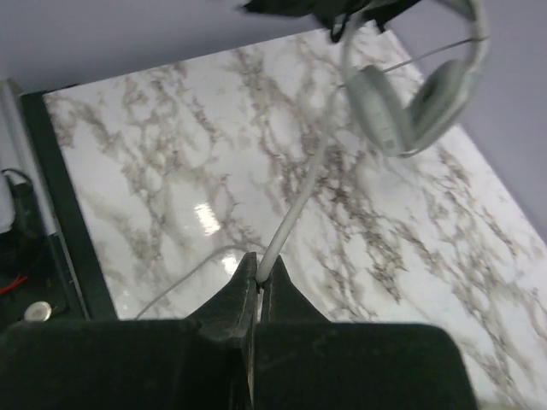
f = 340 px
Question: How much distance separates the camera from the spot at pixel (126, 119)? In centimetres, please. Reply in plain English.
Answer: From the lens, the spot at pixel (126, 119) is about 55.4 cm away.

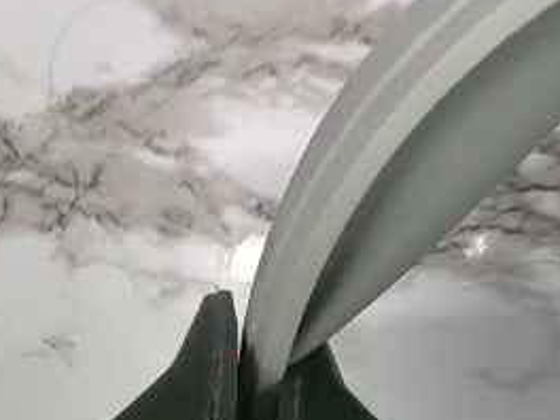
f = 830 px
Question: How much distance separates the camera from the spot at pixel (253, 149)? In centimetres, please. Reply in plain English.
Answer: From the lens, the spot at pixel (253, 149) is about 34.0 cm away.

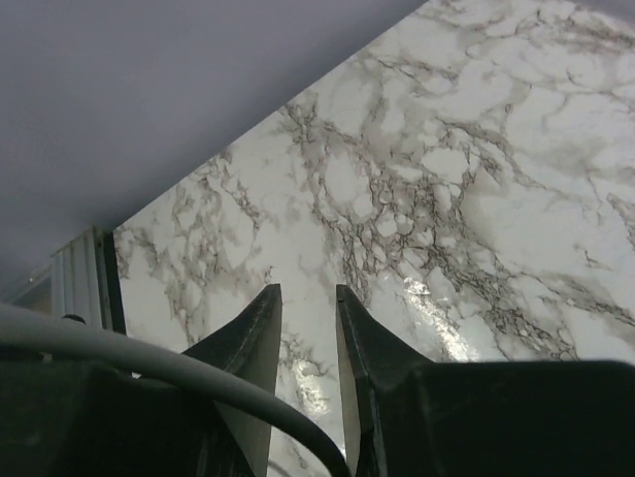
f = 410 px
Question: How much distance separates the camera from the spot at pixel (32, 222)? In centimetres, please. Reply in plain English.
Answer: From the lens, the spot at pixel (32, 222) is about 63.4 cm away.

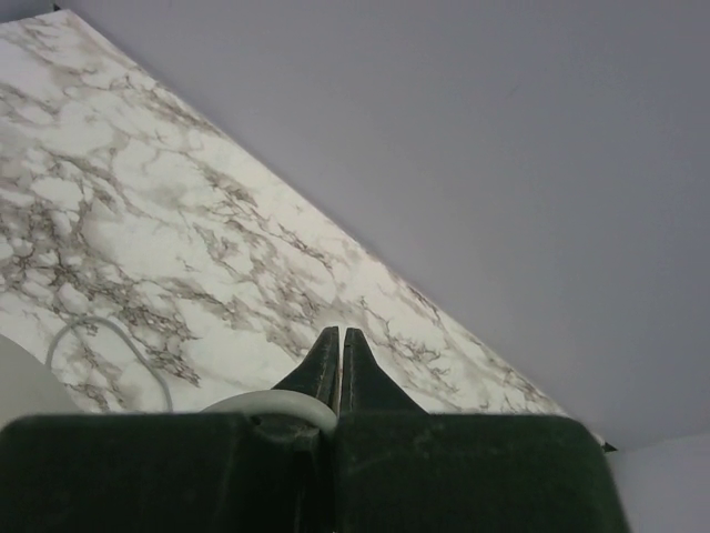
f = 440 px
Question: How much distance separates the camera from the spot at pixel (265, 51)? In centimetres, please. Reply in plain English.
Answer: From the lens, the spot at pixel (265, 51) is about 58.0 cm away.

